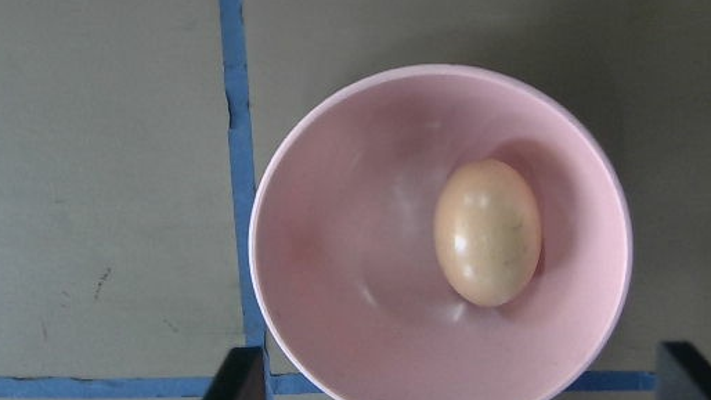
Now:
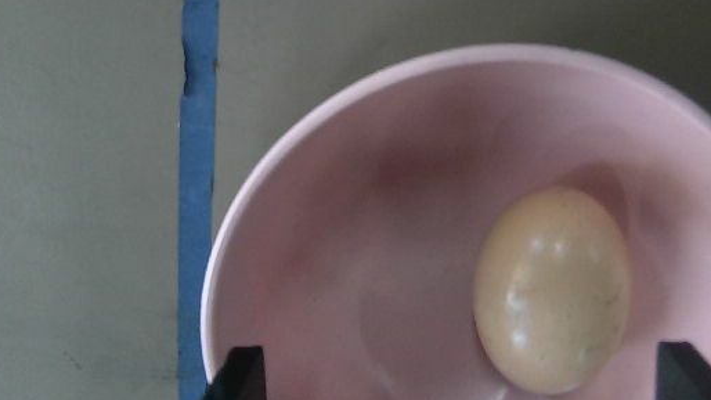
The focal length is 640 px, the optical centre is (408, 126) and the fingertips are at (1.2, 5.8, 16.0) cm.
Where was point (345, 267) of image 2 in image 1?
[348, 230]
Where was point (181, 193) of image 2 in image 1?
[234, 196]
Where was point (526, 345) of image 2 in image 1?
[468, 269]
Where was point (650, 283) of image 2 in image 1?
[562, 222]
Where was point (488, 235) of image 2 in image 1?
[441, 200]
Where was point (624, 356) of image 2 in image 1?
[550, 278]
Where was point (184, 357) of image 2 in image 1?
[247, 317]
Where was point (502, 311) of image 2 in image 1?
[451, 249]
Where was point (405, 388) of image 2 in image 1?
[396, 313]
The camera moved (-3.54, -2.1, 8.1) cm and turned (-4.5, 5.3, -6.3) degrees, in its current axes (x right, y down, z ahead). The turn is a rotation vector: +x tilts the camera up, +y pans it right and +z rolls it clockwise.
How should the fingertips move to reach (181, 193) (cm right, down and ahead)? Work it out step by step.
Same point in image 1: (234, 196)
Lens distortion: small
Without the rotation = (234, 196) rotated by (4.5, -5.3, 6.3) degrees = (165, 124)
Parallax in y = 124 - 193 = -69 px
Pixels from centre = 124 - 126 = -2 px
Depth = (focal length * move down - pixels from centre * move ahead) / parallax = (640 * (-2.1) - (-2) * 8.1) / (-69) = (-1344 - (-16.2)) / (-69) = -1327.8 / (-69) = 19.2 cm
Right of the camera = (x - centre x) * depth / focal length = (181 - 408) * 19.2 / 640 = -6.8 cm
Down from the camera = (y - centre y) * depth / focal length = (193 - 126) * 19.2 / 640 = 2.0 cm
From the fingertips = (right, down, depth) - fingertips = (-6.8, 2.0, 19.2) - (1.2, 5.8, 16.0) = (-8.0, -3.8, 3.2) cm
Would the fingertips close on that exact spot? no
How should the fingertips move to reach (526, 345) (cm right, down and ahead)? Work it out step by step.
Same point in image 1: (468, 269)
Lens distortion: small
Without the rotation = (468, 269) rotated by (4.5, -5.3, 6.3) degrees = (395, 219)
Parallax in x = 395 - 526 = -131 px
Pixels from centre = 395 - 408 = -13 px
Depth = (focal length * move right - pixels from centre * move ahead) / parallax = (640 * (-3.54) - (-13) * 8.1) / (-131) = (-2265.6 - (-105.3)) / (-131) = -2160.3 / (-131) = 16.5 cm
Right of the camera = (x - centre x) * depth / focal length = (526 - 408) * 16.5 / 640 = 3.0 cm
Down from the camera = (y - centre y) * depth / focal length = (345 - 126) * 16.5 / 640 = 5.6 cm
From the fingertips = (right, down, depth) - fingertips = (3.0, 5.6, 16.5) - (1.2, 5.8, 16.0) = (1.8, -0.2, 0.5) cm
Would the fingertips close on that exact spot? yes
